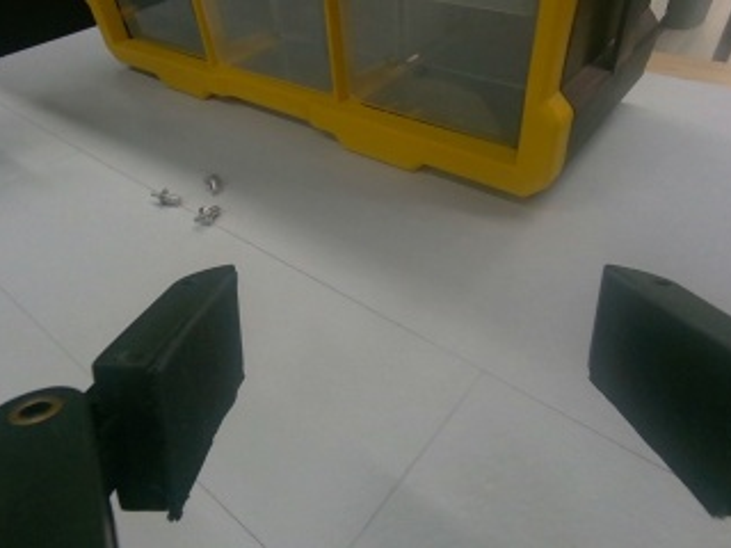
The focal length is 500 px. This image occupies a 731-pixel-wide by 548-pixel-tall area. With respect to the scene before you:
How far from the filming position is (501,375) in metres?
0.18

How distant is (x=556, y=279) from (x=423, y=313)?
0.06m

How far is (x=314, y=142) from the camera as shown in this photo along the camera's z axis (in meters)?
0.31

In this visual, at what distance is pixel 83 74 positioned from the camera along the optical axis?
425 mm

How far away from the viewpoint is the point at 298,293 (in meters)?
0.22

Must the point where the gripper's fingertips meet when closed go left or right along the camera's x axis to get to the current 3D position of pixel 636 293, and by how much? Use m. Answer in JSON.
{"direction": "right", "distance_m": 0.038}

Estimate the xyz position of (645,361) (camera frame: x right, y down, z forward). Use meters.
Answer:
(0.049, 0.015, 0.086)

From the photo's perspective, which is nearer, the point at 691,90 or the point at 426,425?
the point at 426,425

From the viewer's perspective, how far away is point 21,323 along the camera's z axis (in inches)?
8.74

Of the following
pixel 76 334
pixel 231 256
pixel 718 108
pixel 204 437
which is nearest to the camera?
pixel 204 437

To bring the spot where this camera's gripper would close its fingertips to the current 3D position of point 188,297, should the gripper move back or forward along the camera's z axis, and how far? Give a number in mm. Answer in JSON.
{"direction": "back", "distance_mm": 26}

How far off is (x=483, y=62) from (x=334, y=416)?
0.552 ft

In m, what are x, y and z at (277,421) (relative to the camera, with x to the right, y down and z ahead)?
(-0.031, 0.052, 0.176)

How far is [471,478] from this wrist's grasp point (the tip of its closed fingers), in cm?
7.5

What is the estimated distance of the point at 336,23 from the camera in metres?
0.27

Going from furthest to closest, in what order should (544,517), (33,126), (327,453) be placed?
(33,126)
(327,453)
(544,517)

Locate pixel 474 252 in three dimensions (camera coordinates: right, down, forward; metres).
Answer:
(0.050, -0.010, 0.230)

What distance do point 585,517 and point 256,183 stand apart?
0.23m

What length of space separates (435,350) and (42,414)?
14.6cm

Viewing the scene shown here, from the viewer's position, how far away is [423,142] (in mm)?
261

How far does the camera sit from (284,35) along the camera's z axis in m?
0.30

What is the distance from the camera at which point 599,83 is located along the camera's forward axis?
0.23 meters

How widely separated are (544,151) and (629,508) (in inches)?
5.70

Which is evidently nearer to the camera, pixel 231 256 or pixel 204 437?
pixel 204 437

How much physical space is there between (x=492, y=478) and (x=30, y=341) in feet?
0.65

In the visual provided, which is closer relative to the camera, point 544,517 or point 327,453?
point 544,517

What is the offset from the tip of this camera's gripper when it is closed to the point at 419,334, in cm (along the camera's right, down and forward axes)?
(1.2, 1.6, 8.6)
